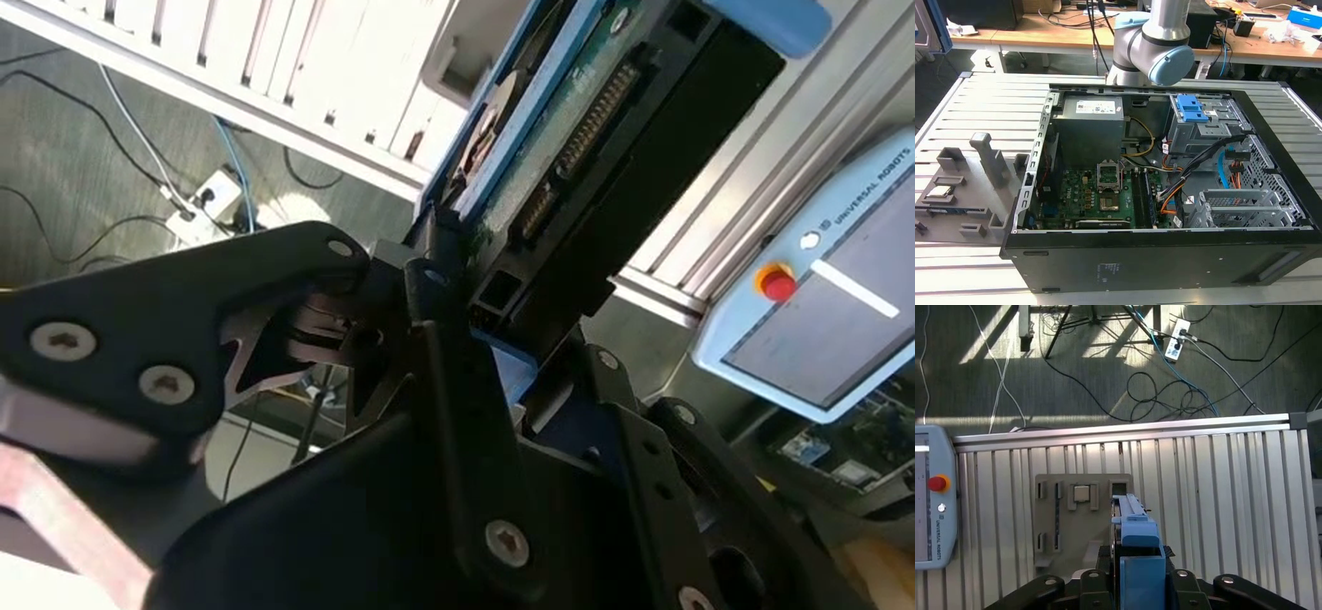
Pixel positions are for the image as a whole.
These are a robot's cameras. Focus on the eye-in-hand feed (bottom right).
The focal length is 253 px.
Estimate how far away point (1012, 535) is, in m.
0.542
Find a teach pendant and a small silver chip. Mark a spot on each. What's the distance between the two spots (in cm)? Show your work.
Teach pendant: pixel (931, 496), depth ≈ 50.9 cm
Small silver chip: pixel (1081, 493), depth ≈ 53.2 cm
Difference across the image ≈ 30.6 cm
Depth difference = 53.2 − 50.9 = 2.3 cm
Total distance = √(difference across the image² + depth difference²) = √(30.6² + 2.3²) = 30.7 cm
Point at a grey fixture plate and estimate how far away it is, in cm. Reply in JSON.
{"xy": [1058, 521], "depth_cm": 53.2}
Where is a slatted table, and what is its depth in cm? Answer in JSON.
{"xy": [1220, 496], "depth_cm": 55.1}
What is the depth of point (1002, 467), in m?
0.550
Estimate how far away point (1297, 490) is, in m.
0.552
